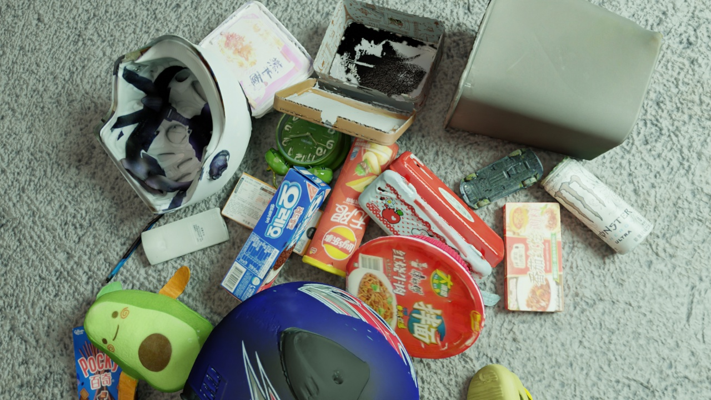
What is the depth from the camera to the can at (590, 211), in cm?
70.5
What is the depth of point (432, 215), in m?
0.667
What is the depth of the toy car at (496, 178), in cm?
74.5
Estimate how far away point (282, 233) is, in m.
0.711
